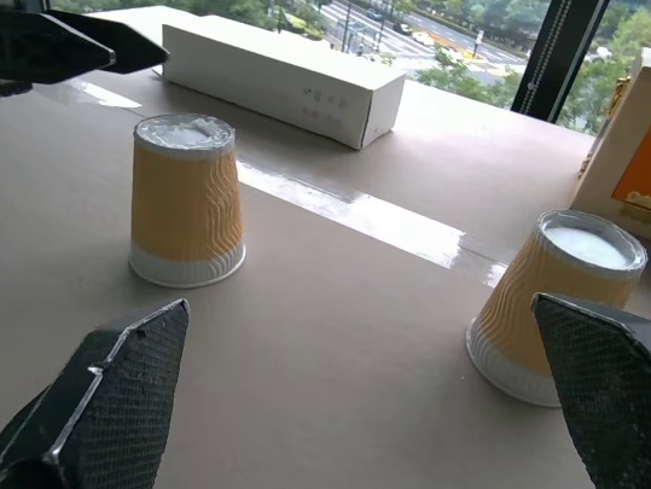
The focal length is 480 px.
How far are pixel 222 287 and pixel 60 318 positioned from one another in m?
0.090

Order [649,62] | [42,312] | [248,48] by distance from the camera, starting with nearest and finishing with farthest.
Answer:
[42,312]
[649,62]
[248,48]

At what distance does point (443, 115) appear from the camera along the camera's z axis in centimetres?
59.1

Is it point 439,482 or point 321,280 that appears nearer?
point 439,482

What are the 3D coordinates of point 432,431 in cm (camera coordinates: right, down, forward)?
(5.1, 8.9, 22.4)

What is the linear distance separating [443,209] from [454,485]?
243 mm

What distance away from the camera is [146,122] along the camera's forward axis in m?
0.270

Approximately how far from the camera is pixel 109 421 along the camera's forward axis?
2.58 inches

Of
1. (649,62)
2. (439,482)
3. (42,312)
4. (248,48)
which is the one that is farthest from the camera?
(248,48)

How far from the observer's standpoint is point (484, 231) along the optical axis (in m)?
0.380

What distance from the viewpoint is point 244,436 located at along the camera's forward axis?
20.9 centimetres

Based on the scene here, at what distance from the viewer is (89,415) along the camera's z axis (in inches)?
2.40

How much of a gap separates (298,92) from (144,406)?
449 millimetres

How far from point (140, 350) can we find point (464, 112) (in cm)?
59.8

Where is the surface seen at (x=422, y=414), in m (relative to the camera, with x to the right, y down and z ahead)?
(0.047, 0.083, 0.231)

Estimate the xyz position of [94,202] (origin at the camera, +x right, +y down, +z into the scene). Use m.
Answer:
(-0.170, -0.031, 0.346)

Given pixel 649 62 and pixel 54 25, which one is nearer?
pixel 54 25

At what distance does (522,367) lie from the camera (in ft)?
0.830

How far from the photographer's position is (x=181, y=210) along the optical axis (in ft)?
0.886

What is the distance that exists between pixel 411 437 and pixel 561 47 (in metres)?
0.738

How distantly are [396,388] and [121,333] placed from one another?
0.632 feet

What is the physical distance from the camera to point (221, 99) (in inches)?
21.32

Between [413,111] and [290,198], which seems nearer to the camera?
[290,198]
